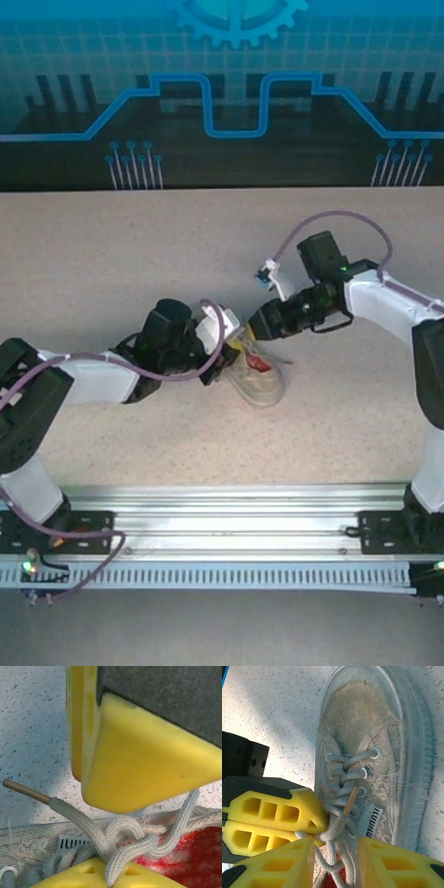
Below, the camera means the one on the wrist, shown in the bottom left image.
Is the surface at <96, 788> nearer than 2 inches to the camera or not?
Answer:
No.
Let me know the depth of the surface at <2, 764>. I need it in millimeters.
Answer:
That's 204 millimeters.
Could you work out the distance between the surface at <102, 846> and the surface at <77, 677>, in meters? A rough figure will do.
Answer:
Close to 0.06 meters.
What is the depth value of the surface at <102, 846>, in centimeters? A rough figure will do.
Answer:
8 centimeters from the camera.
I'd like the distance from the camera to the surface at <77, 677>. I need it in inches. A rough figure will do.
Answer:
It's about 3 inches away.
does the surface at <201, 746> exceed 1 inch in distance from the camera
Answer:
Yes.
